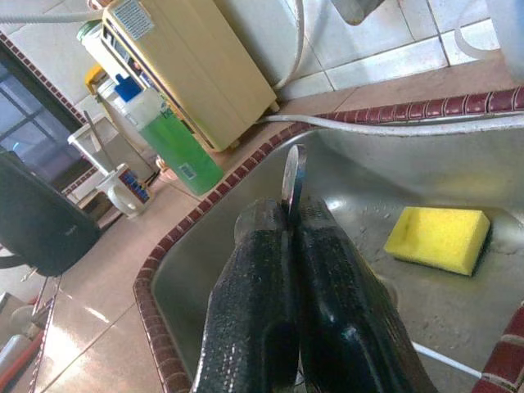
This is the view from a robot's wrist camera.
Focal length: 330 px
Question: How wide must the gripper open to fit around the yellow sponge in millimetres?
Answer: 93

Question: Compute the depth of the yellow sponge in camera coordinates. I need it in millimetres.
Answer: 356

